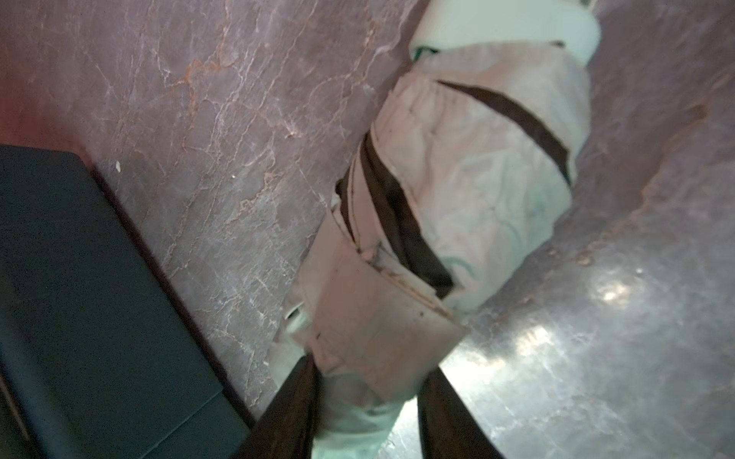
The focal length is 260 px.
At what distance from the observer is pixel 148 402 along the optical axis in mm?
136

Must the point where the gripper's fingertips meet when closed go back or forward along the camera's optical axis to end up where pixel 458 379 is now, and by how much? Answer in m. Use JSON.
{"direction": "forward", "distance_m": 0.025}

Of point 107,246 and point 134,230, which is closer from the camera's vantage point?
point 107,246

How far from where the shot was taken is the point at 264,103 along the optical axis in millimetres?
142

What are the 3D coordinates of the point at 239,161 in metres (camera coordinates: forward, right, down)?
(0.153, -0.073, -0.035)

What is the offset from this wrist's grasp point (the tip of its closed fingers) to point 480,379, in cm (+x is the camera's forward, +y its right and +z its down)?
(2.2, 5.3, 1.5)

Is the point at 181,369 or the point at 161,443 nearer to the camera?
the point at 161,443

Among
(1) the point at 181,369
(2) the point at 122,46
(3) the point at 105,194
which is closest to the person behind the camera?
(1) the point at 181,369

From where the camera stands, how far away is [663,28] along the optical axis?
86mm

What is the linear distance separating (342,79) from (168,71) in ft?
0.407

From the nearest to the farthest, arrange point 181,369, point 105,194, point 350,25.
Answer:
point 350,25 < point 181,369 < point 105,194

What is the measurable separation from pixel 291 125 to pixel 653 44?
147 mm

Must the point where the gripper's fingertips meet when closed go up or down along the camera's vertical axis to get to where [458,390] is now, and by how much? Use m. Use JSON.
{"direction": "down", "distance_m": 0.022}

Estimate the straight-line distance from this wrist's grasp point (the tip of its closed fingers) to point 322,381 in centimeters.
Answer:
2.1

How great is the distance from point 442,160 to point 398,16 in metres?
0.084

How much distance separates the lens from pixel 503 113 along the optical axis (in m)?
0.065

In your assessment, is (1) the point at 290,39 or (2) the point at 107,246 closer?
(1) the point at 290,39

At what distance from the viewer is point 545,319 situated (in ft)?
0.349

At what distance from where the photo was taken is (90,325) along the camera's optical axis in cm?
13.9

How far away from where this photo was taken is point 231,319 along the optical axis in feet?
0.550

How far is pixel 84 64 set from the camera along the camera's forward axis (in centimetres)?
19.4

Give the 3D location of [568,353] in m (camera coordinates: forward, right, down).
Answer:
(0.105, 0.084, 0.049)

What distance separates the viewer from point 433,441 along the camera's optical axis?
0.072 m

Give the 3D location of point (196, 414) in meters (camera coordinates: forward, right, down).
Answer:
(0.149, -0.096, 0.102)

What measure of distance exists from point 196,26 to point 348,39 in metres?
0.101

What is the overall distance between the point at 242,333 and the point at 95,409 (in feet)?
0.224

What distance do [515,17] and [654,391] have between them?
0.437ft
